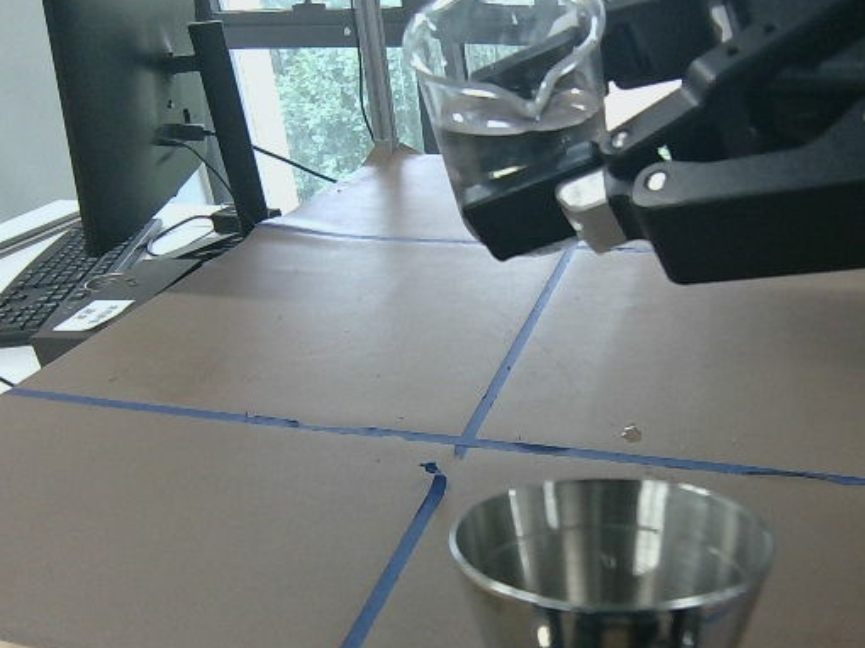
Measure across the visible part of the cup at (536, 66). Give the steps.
Real size ≈ 4.8 cm
Endpoints: (425, 106), (598, 45)
Size in pixels = √((598 - 425)² + (106 - 45)²) = 183 px
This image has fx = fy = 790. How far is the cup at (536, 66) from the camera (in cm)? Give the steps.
Distance = focal length · real size / size in pixels = 790 · 4.8 / 183 = 20.7 cm
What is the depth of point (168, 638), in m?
0.415
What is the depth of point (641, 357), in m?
0.669
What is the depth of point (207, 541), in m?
0.482
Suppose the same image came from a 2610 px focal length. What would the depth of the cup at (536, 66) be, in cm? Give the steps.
Distance = focal length · real size / size in pixels = 2610 · 4.8 / 183 = 68.5 cm
